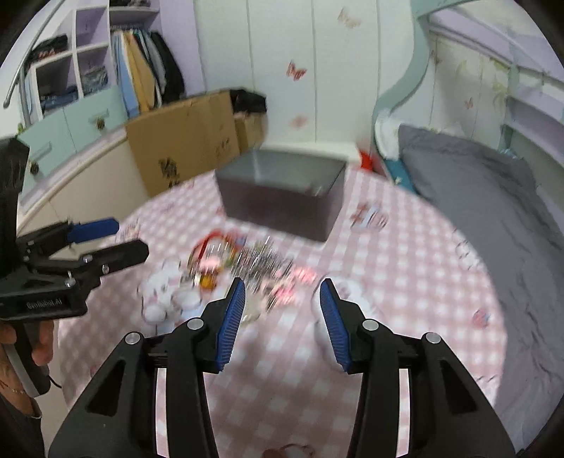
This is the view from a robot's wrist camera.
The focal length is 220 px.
### Please report the distance between the lens and the spot at pixel (401, 169).
Options: 59.4 cm | 90.9 cm
90.9 cm

### Who's closer to the camera, the spot at pixel (155, 234) or the spot at pixel (420, 133)?
Options: the spot at pixel (420, 133) | the spot at pixel (155, 234)
the spot at pixel (155, 234)

### Need depth of the spot at pixel (361, 149) from the camera.
Options: 271.0 cm | 548.5 cm | 66.2 cm | 133.9 cm
133.9 cm

### Is the spot at pixel (185, 310) nearer than 26 cm to the camera or not?
Options: No | Yes
Yes

### does the spot at pixel (368, 356) exceed 10 cm in distance from the camera
Options: Yes | No
No

### Let me check the distance from the spot at pixel (185, 310) to the spot at pixel (368, 356).
Options: 35.7 cm | 18.0 cm
18.0 cm

### Taking 20 cm as the threshold, is the spot at pixel (276, 157) beyond it from the camera?
Options: No | Yes
Yes

### Roughly how far is the spot at pixel (155, 234) from the spot at pixel (276, 157) in the actual scene?
Options: 11.1 cm | 20.7 cm
20.7 cm

